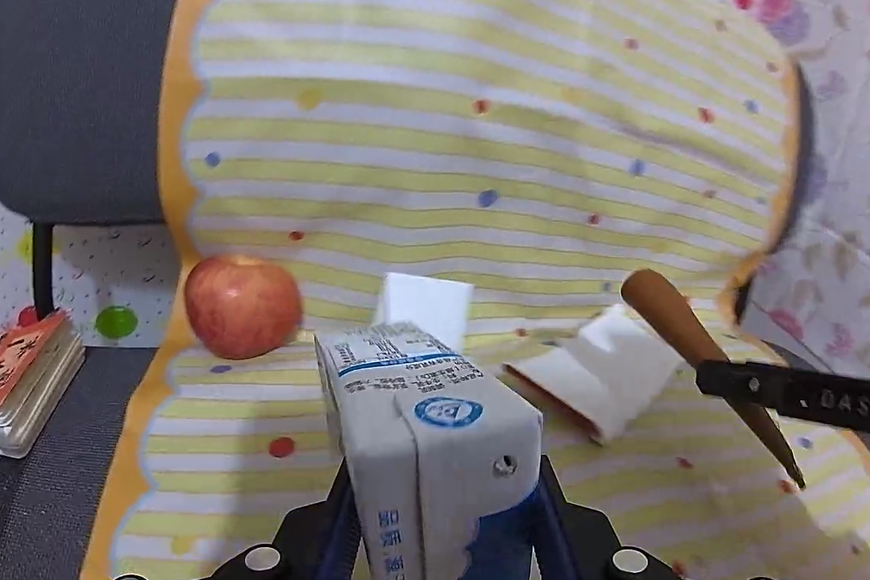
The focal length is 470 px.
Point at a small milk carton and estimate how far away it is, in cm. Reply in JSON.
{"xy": [441, 447], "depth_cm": 8.9}
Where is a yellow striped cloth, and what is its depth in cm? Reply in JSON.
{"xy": [412, 82], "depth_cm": 26.3}
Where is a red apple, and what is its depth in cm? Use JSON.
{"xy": [242, 302], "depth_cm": 27.6}
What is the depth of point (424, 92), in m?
0.27
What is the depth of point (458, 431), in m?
0.09
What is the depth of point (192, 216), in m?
0.28
